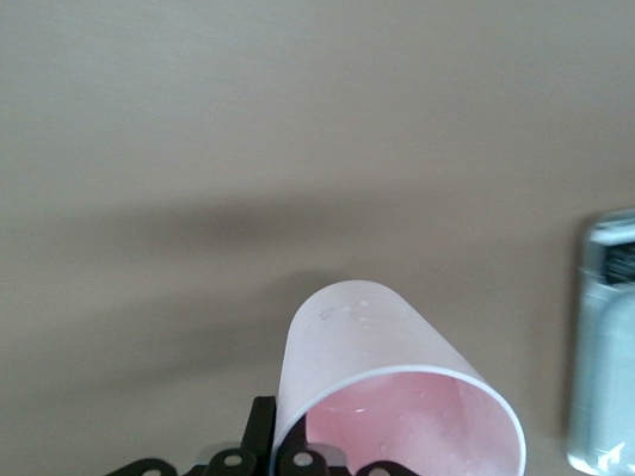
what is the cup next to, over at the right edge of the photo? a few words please a pale, shiny object with a dark patch
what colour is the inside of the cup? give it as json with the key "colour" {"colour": "pink"}
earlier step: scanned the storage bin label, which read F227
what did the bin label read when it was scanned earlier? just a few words it read F227
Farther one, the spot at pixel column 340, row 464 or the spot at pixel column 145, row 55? the spot at pixel column 145, row 55
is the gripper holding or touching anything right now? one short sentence yes, the black gripper has hold of the rim of a cup.
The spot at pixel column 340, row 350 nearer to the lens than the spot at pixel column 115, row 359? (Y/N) Y
